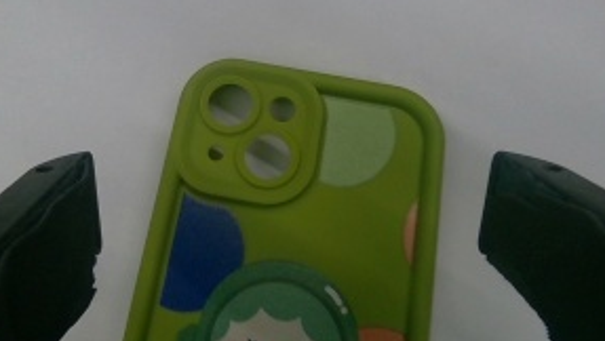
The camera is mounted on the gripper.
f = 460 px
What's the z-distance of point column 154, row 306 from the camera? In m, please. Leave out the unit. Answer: 0.118
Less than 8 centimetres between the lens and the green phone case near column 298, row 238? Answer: no
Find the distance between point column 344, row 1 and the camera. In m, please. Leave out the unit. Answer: 0.155
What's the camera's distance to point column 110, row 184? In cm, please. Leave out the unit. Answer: 13.3
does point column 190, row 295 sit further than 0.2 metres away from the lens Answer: no
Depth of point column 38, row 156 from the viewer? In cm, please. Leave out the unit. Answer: 13.2
